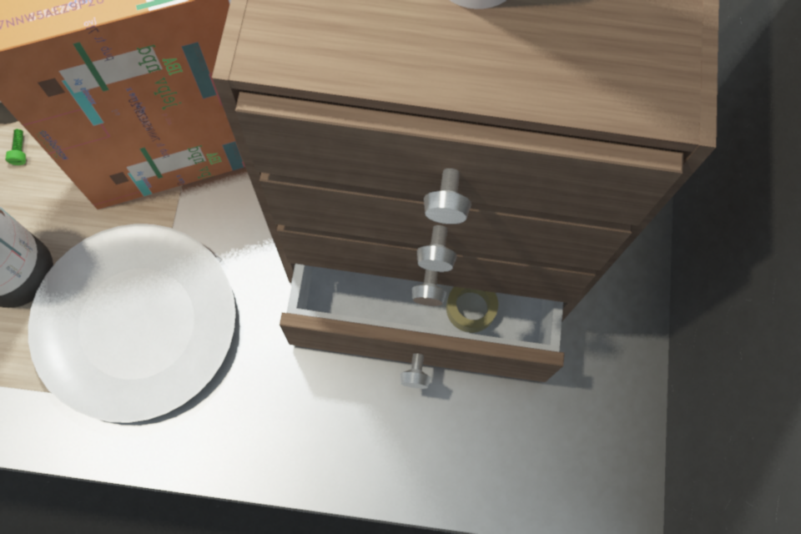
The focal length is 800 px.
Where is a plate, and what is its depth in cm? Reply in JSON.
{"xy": [131, 323], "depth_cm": 76.6}
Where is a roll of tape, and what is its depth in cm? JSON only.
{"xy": [468, 323], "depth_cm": 74.8}
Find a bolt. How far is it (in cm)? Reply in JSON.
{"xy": [16, 150], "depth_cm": 80.4}
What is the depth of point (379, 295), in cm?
77.4
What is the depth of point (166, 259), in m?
0.782
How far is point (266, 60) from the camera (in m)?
0.433
